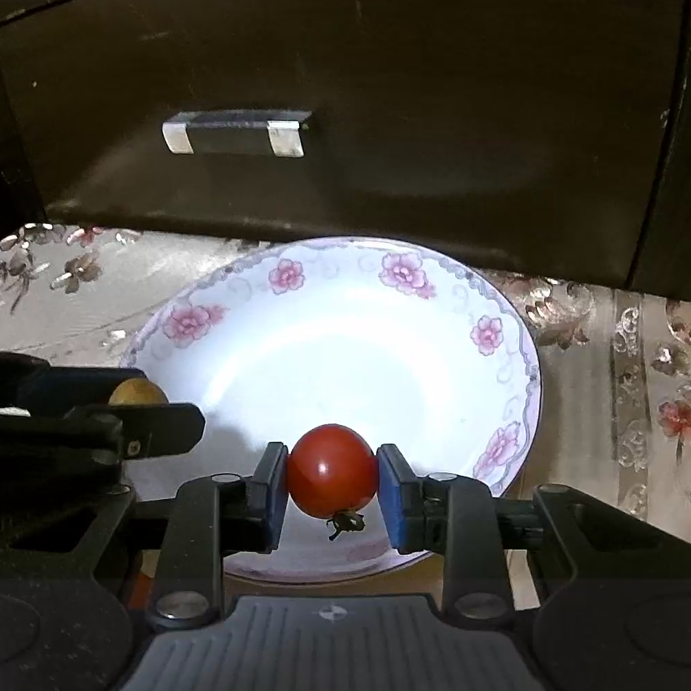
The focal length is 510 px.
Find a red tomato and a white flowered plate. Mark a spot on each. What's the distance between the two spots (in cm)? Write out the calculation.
Red tomato: pixel (331, 463), depth ≈ 13.2 cm
White flowered plate: pixel (392, 342), depth ≈ 24.4 cm
Gap in the image plane ≈ 4.1 cm
Depth gap = 24.4 - 13.2 = 11.2 cm
Distance = sqrt(gap in the image plane^2 + depth gap^2) = sqrt(4.1^2 + 11.2^2) = 11.9 cm
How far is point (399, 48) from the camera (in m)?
0.21
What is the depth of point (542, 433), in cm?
20.4
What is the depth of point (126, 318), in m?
0.29
